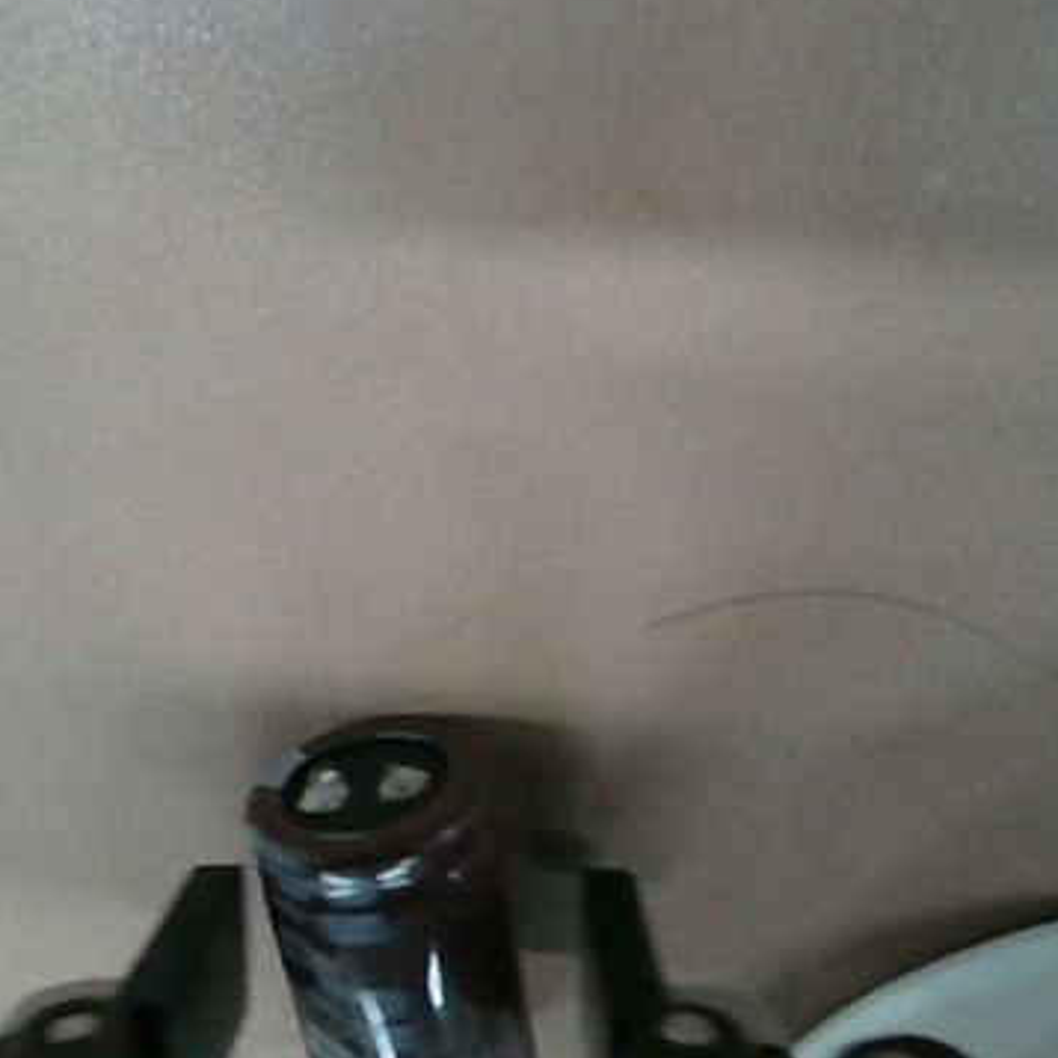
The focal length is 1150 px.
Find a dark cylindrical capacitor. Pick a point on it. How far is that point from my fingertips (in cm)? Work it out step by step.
Where the fingertips would meet: pixel (408, 968), depth: about 16.4 cm
Dark cylindrical capacitor: pixel (395, 982), depth: about 13.6 cm
Forward = object depth - fingertip depth = 13.6 - 16.4 = -2.8 cm
Right of the fingertips: about 0.0 cm
Down from the fingertips: about -0.9 cm
Total distance = sqrt(forward^2 + right^2 + down^2) = sqrt((-2.8)^2 + 0.0^2 + (-0.9)^2) = 2.9 cm
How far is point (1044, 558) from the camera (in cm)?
13.2
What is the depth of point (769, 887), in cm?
15.6
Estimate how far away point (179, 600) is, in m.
0.152
